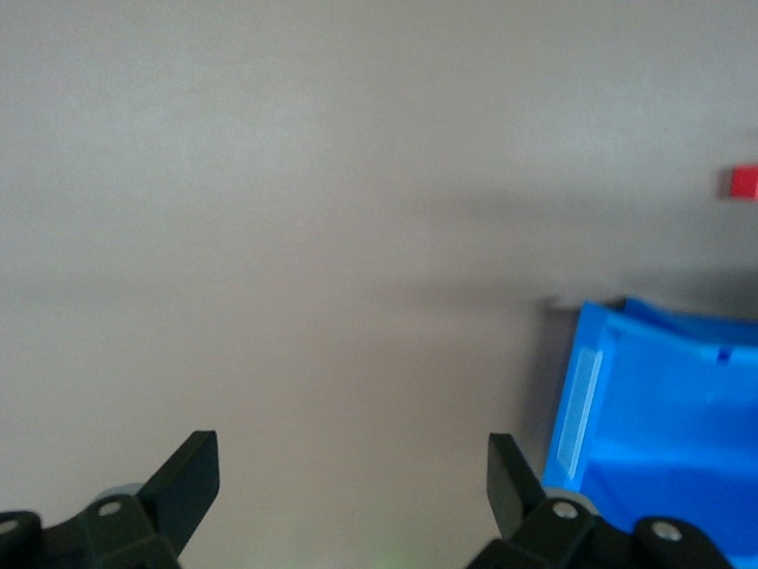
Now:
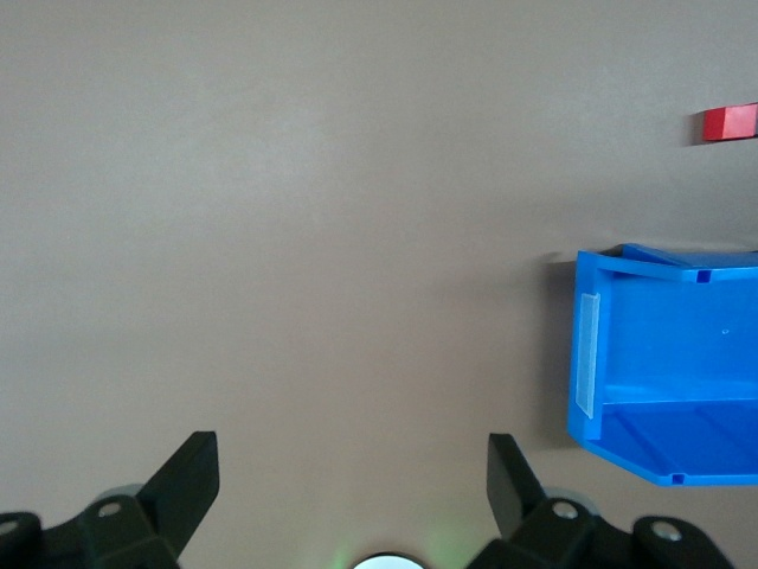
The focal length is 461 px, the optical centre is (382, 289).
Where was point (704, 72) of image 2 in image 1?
[739, 127]
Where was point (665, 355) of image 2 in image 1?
[650, 414]
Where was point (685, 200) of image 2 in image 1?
[697, 259]
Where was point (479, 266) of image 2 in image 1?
[474, 300]
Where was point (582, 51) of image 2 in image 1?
[619, 83]
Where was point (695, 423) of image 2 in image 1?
[673, 490]
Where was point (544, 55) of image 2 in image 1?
[579, 80]
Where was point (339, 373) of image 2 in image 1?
[303, 400]
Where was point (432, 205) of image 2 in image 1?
[433, 228]
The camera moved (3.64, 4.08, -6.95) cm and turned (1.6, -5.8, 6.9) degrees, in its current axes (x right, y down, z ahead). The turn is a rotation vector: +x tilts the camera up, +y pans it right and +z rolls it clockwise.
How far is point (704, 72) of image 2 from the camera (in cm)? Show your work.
Match in image 1: (739, 127)
Lens distortion: small
Without the rotation = (739, 127) rotated by (-1.6, 5.8, -6.9) degrees = (791, 80)
Parallax in x = 791 - 704 = 87 px
Pixels from centre = 791 - 382 = 409 px
Depth = (focal length × move right - pixels from centre × move ahead) / parallax = (461 × 3.64 - 409 × (-6.95)) / 87 = (1678.04 - (-2842.55)) / 87 = 4520.59 / 87 = 52.0 cm
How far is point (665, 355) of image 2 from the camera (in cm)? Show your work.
Match in image 1: (650, 414)
Lens distortion: small
Without the rotation = (650, 414) rotated by (-1.6, 5.8, -6.9) degrees = (734, 398)
Parallax in x = 734 - 665 = 69 px
Pixels from centre = 734 - 382 = 352 px
Depth = (focal length × move right - pixels from centre × move ahead) / parallax = (461 × 3.64 - 352 × (-6.95)) / 69 = (1678.04 - (-2446.4)) / 69 = 4124.44 / 69 = 59.8 cm
